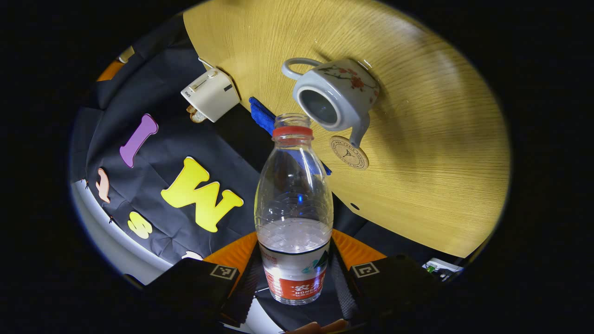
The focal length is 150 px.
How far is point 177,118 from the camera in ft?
1.565

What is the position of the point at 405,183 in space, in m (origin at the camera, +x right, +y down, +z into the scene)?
(0.198, 0.024, 0.214)

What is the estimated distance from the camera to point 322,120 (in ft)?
0.422

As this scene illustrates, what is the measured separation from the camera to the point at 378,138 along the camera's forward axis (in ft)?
0.624

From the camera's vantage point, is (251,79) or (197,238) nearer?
(251,79)

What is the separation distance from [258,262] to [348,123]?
14.9cm

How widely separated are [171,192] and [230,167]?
34.7 centimetres

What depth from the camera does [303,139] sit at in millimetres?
102

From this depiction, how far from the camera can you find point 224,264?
7.0cm

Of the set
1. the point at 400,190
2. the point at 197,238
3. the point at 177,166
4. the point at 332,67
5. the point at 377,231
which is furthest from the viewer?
the point at 377,231

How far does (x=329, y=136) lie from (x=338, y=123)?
0.588 ft

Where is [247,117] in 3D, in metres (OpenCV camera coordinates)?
(-0.217, -0.273, 0.595)

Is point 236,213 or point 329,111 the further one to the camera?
point 236,213

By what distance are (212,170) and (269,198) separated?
0.596 metres

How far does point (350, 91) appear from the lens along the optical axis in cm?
9.6

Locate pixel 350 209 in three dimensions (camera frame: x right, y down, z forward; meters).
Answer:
(0.297, 0.236, 0.744)

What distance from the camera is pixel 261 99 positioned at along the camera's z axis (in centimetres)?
35.5

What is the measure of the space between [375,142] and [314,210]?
6.86 inches

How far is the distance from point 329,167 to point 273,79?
33.3cm

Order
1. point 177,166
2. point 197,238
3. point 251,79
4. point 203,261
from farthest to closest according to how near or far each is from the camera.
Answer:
1. point 197,238
2. point 177,166
3. point 251,79
4. point 203,261

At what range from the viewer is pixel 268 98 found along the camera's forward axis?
0.323m

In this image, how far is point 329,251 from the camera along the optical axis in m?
0.099

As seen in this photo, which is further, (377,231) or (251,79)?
(377,231)
